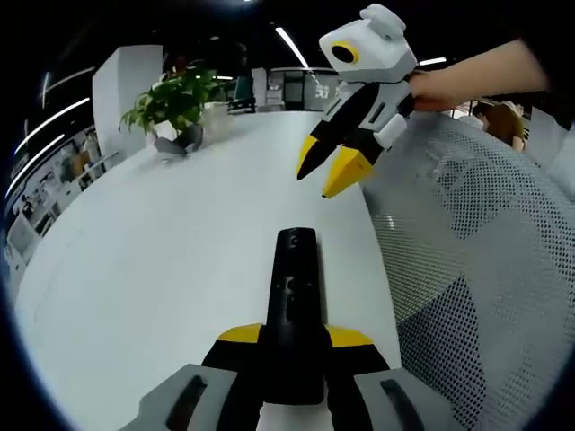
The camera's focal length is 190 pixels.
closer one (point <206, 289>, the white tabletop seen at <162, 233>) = point <206, 289>
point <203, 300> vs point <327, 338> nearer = point <327, 338>
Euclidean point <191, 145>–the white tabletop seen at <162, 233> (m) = 0.42
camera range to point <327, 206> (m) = 0.24
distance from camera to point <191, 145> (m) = 0.48
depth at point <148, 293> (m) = 0.14
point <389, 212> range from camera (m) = 0.21
